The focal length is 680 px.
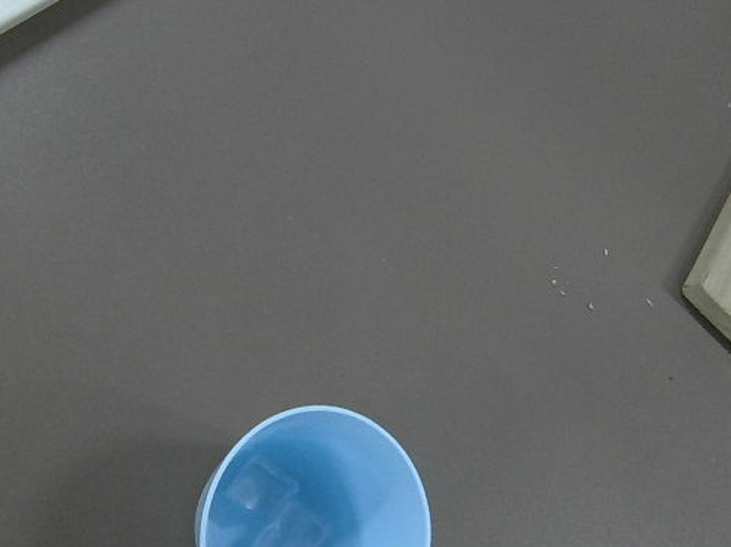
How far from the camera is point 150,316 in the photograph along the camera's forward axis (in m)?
0.296

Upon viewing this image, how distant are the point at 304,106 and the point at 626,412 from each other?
23.9cm

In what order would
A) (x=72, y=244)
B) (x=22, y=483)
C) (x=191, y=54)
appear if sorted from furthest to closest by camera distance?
(x=191, y=54) → (x=72, y=244) → (x=22, y=483)

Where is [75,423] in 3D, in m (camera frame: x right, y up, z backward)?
(-0.117, -0.060, -0.273)

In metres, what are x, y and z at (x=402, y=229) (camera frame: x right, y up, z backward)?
(0.019, 0.023, -0.357)

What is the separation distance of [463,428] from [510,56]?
230 millimetres

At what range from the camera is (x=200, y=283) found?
0.308 meters

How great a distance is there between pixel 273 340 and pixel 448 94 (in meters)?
0.181

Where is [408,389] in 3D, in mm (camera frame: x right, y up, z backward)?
(21, -56, -331)

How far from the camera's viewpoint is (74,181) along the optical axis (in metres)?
0.300

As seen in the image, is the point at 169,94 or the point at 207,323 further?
the point at 169,94

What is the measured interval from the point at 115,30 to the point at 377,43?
5.59 inches

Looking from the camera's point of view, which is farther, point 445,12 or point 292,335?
point 445,12

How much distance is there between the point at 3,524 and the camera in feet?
0.833

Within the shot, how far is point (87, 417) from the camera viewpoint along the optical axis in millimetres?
275

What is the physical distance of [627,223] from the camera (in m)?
0.416

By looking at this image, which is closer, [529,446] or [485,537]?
[485,537]

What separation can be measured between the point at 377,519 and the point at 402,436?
2.85 inches

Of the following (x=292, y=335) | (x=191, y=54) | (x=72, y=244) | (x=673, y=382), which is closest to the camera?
(x=72, y=244)

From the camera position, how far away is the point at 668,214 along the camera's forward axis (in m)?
0.430

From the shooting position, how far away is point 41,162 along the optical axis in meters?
0.297

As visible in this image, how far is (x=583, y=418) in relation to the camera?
0.364 metres

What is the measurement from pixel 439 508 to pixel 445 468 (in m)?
0.018
